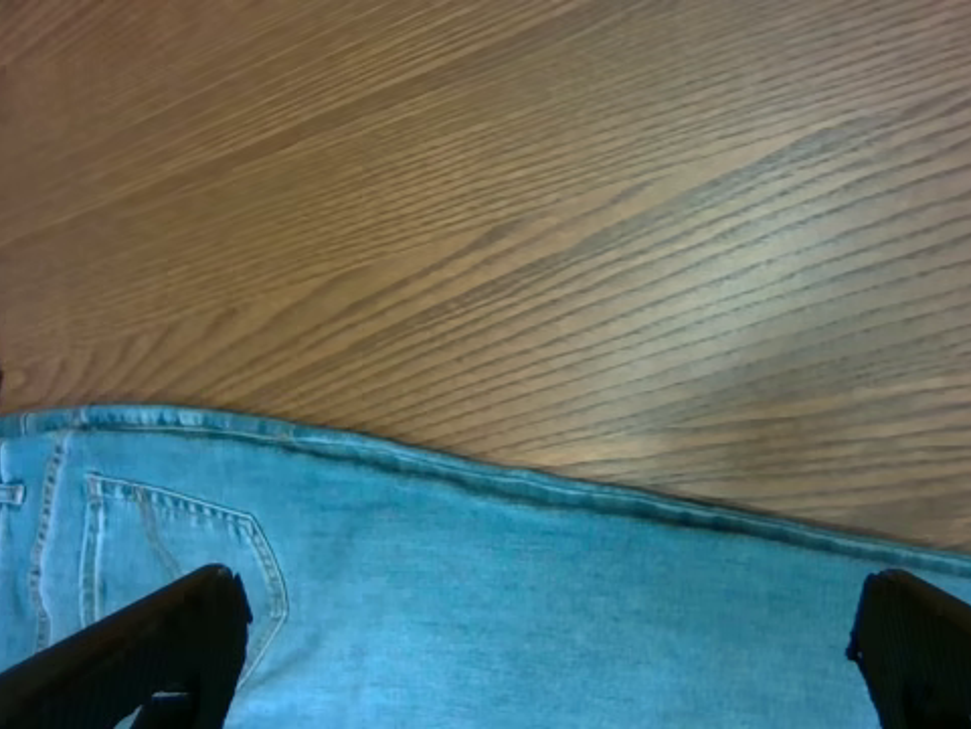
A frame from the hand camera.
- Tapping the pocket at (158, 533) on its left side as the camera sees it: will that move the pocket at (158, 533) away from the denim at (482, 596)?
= no
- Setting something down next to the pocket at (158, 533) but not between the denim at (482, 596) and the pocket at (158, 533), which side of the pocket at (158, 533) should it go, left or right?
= left
